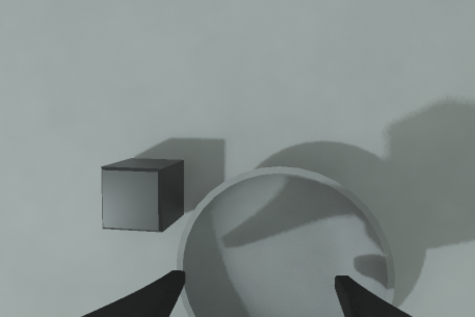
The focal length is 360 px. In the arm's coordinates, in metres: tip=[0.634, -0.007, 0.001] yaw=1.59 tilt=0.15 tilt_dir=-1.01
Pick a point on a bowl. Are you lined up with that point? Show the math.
Bowl: pixel (280, 247)
Where the gripper would land: (266, 261)
Error right in the image: about 0.007 m
Error up in the image: about 0.008 m
Image right, in the arm's axes = (cos(yaw), sin(yaw)) = (cos(1.59), sin(1.59)) = (-0.019, 1.000)
Image up, in the arm's axes = (-sin(yaw), cos(yaw)) = (-1.000, -0.019)
Move = error right * image right + error up * image up = 0.007 * (-0.019, 1.000) + 0.008 * (-1.000, -0.019) = (-0.008, 0.007) m
Goal = tip + move = (0.634, -0.007) + (-0.008, 0.007) = (0.626, 0.000) m
Distance to move = sqrt((-0.008)^2 + 0.007^2) = 0.011 m
Lined up (within 0.02 m)? 0.011 < 0.02, so yes
